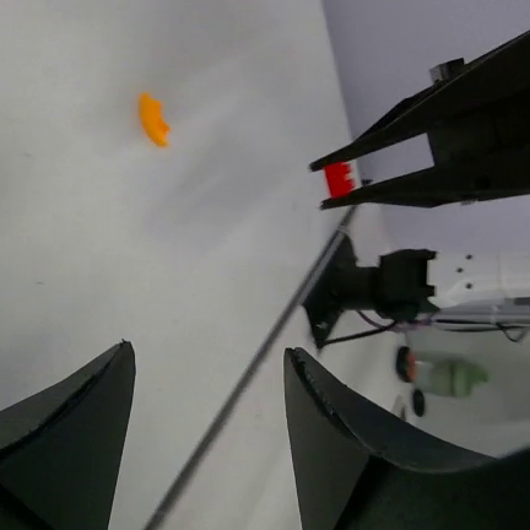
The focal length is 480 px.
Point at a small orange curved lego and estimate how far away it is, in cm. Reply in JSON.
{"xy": [150, 109], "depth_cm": 38.4}
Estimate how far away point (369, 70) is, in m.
0.762
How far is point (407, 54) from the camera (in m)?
0.726
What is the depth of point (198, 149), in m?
0.443
